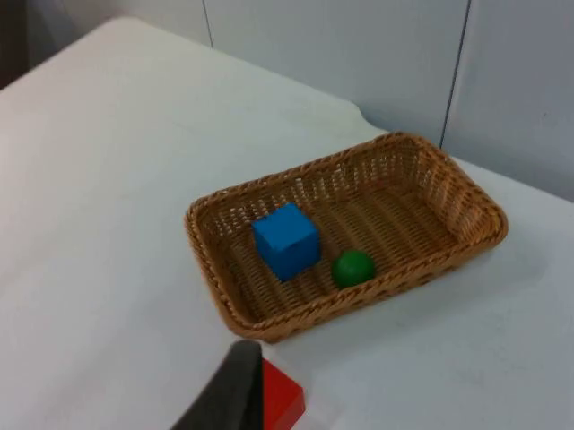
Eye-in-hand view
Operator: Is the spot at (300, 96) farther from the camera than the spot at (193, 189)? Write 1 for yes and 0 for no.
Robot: 1
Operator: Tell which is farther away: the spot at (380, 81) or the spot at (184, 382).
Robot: I think the spot at (380, 81).
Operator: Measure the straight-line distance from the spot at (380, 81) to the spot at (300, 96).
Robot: My estimate is 12.8 centimetres.
